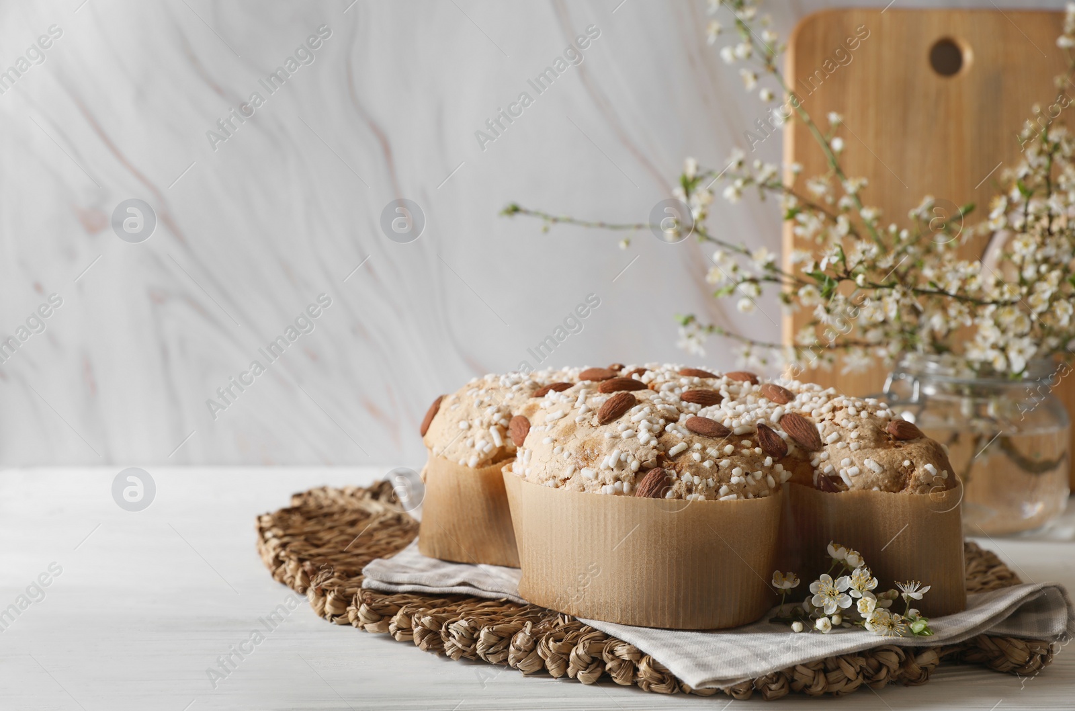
### How far back from the lens is the brown paper wrapper seen at (645, 557)?
59.0cm

### Depth of the surface at (817, 92) from the viewer?
91.8cm

### Say the depth of the white flower cluster on table seen at (852, 594).
59.5cm

### Is the woven wicker placemat seen at (558, 638) nearer the camera than the glass jar, or is it the reverse?
the woven wicker placemat

### In terms of distance to the camera, which is greater: the surface at (1006, 530) or the surface at (353, 302)?
the surface at (353, 302)

### From the camera, how far is the surface at (575, 471)?
60.8cm

### How distant is the brown paper wrapper seen at (645, 557) from the white flower cluster on table seen at (852, 594)?
9.9cm

